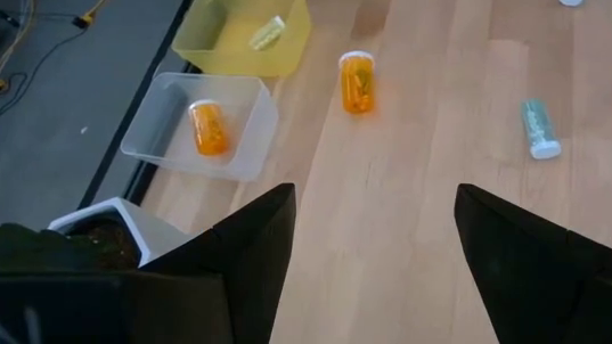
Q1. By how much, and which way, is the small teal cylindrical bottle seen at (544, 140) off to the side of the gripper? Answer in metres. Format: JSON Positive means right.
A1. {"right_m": 0.195}

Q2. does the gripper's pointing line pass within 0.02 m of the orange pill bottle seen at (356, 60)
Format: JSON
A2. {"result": true}

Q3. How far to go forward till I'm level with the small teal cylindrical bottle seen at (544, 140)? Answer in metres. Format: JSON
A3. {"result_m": 0.255}

